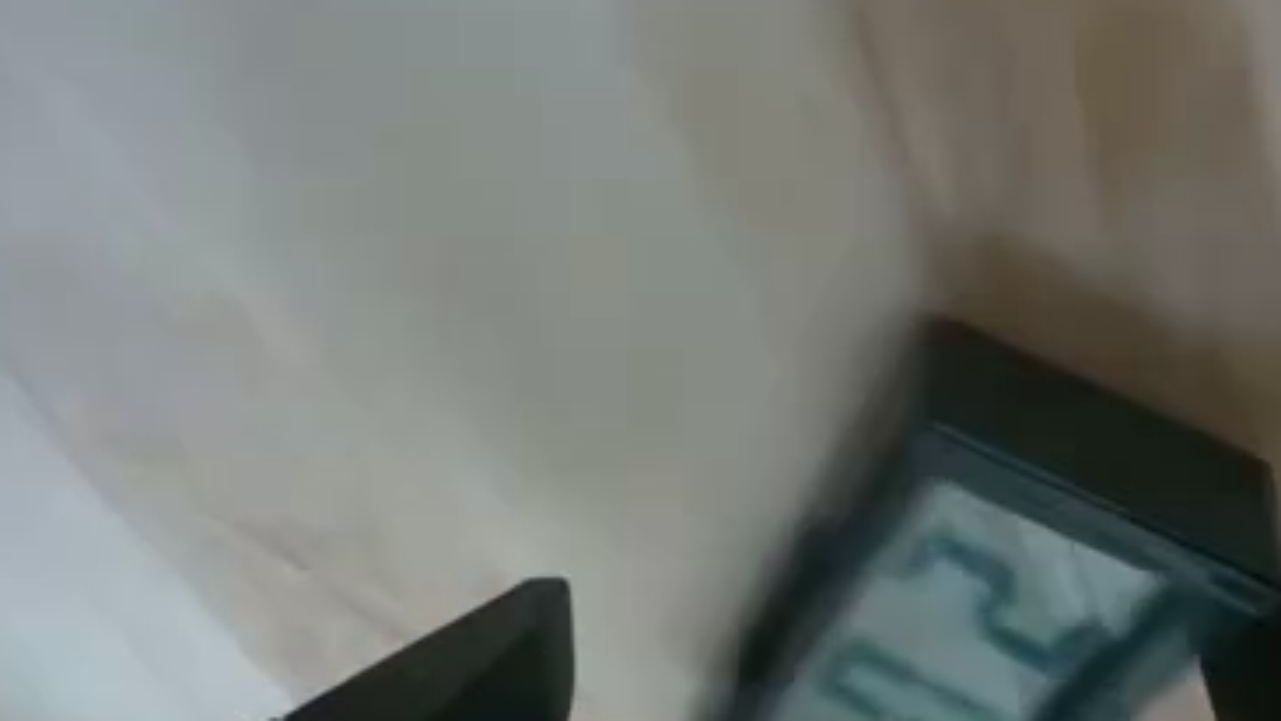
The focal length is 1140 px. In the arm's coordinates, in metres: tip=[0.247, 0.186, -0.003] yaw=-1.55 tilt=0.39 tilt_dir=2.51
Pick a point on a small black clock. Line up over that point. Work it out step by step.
Small black clock: at (1030, 558)
Going straight down, the gripper lands at: (906, 626)
Gap right in the image: about 0.010 m
Gap up in the image: about 0.014 m
Image right, in the arm's axes = (cos(yaw), sin(yaw)) = (cos(-1.55), sin(-1.55)) = (0.021, -1.000)
Image up, in the arm's axes = (-sin(yaw), cos(yaw)) = (1.000, 0.021)
Move = gap right * image right + gap up * image up = 0.010 * (0.021, -1.000) + 0.014 * (1.000, 0.021) = (0.014, -0.010) m
New position = tip + move = (0.247, 0.186) + (0.014, -0.010) = (0.261, 0.176) m
Length of the move = sqrt(0.014^2 + (-0.010)^2) = 0.017 m
Lined up to begin with (within 0.02 m)? 0.017 < 0.02, so yes
